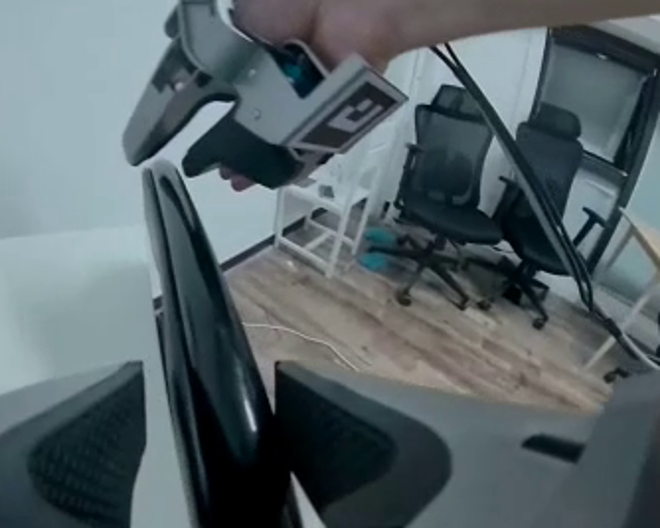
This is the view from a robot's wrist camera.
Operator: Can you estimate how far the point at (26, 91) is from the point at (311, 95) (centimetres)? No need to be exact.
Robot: roughly 84 centimetres
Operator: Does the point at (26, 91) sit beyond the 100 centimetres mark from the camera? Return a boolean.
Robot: false
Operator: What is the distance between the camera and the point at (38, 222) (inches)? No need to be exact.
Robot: roughly 23 inches
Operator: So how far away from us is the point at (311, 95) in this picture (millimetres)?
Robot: roughly 123 millimetres
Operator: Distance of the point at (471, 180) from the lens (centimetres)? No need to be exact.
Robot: roughly 194 centimetres
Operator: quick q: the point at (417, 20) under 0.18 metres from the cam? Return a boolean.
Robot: true
